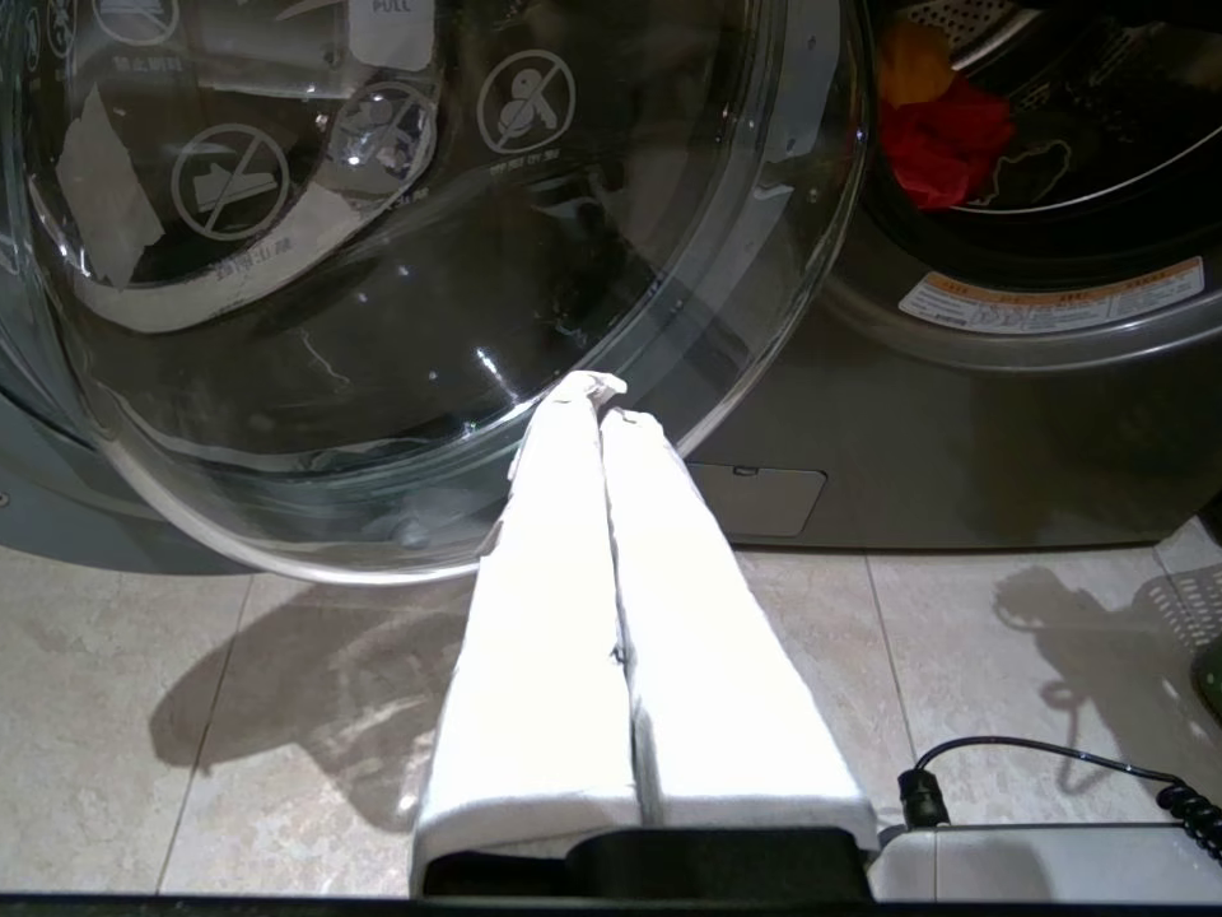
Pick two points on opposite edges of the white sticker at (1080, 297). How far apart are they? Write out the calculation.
Physical size: about 23.4 cm
Edge pixels: (900, 308), (1201, 291)
Apparent size = sqrt((1201 - 900)^2 + (308 - 291)^2) = 301 px
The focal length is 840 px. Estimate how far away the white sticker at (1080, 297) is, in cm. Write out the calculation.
Distance = focal length * physical size / apparent size = 840 * 23.4 / 301 = 65.3 cm
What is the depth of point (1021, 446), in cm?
76.3
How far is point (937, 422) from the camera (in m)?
0.73
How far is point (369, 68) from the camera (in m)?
0.36
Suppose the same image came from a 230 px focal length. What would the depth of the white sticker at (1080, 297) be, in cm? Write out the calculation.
Distance = focal length * physical size / apparent size = 230 * 23.4 / 301 = 17.9 cm
